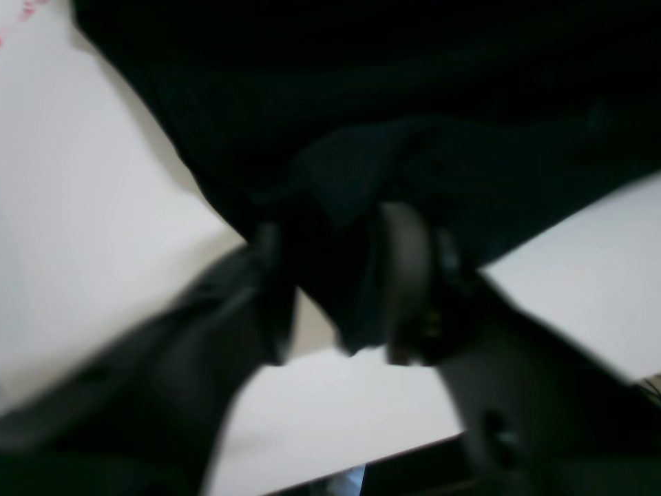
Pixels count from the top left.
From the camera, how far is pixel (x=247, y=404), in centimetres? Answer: 26.5 cm or so.
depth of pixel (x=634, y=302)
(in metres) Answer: It's 0.182 m away.
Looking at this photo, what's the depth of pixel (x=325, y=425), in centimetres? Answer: Its depth is about 24.9 cm.
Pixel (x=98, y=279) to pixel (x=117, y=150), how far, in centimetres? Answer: approx 9.7 cm
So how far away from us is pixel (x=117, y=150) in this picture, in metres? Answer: Looks like 0.253 m.
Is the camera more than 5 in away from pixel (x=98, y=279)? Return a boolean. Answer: True
